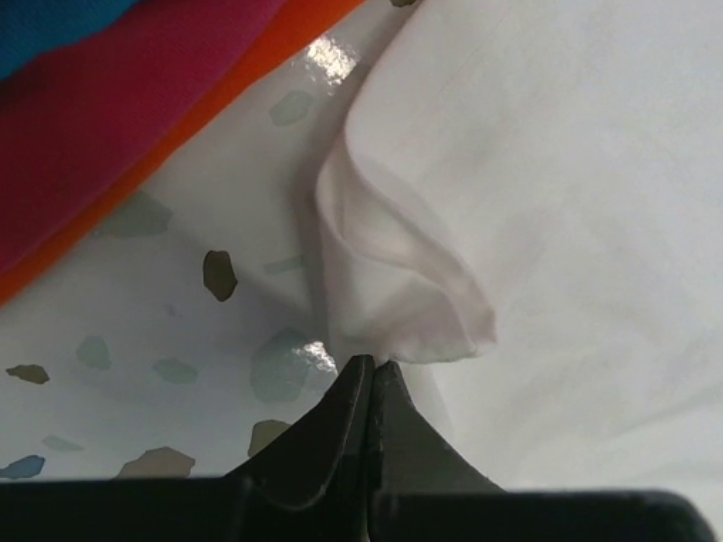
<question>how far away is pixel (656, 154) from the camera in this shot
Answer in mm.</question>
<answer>169</answer>
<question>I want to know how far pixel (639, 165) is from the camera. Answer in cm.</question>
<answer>17</answer>
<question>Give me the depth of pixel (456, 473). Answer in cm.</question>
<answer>8</answer>
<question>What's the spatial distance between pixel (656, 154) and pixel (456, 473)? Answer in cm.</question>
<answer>14</answer>
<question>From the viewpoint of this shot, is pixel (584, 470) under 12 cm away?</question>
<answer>no</answer>
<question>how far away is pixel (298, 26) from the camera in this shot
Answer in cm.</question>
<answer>12</answer>
